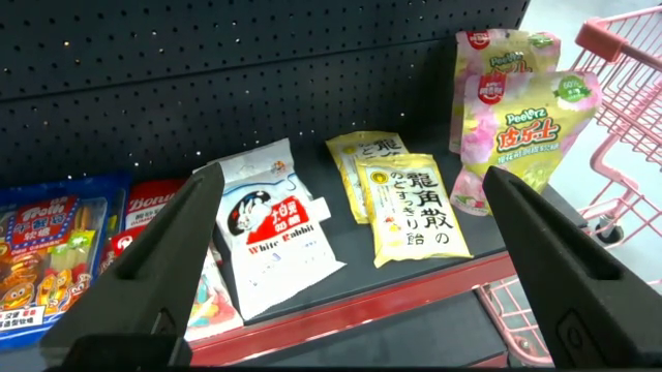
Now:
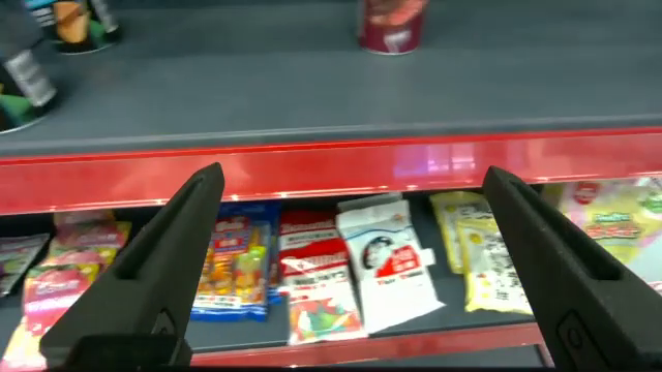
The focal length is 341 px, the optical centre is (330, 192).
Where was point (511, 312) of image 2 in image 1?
[430, 258]
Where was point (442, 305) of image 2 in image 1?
[342, 265]
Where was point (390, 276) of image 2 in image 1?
[269, 239]
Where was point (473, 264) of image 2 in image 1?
[377, 207]
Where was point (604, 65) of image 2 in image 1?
out of view
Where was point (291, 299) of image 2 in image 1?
hidden
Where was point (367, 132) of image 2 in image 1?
out of view
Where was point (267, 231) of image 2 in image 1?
[103, 211]
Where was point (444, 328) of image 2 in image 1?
[348, 293]
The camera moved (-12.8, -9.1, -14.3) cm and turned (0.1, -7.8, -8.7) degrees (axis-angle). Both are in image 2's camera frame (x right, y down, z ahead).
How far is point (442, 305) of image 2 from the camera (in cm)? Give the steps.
Match in image 1: (342, 265)
Lens distortion: small
Without the rotation = (342, 265) rotated by (-0.1, 7.8, 8.7) degrees = (377, 271)
Parallax in x = 377 - 442 = -65 px
Pixels from centre = 377 - 330 = 47 px
Depth = (focal length × move right - pixels from centre × move ahead) / parallax = (341 × (-12.8) - 47 × (-14.3)) / (-65) = (-4364.8 - (-672.1)) / (-65) = -3692.7 / (-65) = 56.8 cm
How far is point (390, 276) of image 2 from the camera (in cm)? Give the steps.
Match in image 1: (269, 239)
Lens distortion: small
Without the rotation = (269, 239) rotated by (-0.1, 7.8, 8.7) degrees = (310, 233)
Parallax in x = 310 - 390 = -80 px
Pixels from centre = 310 - 330 = -20 px
Depth = (focal length × move right - pixels from centre × move ahead) / parallax = (341 × (-12.8) - (-20) × (-14.3)) / (-80) = (-4364.8 - 286) / (-80) = -4650.8 / (-80) = 58.1 cm
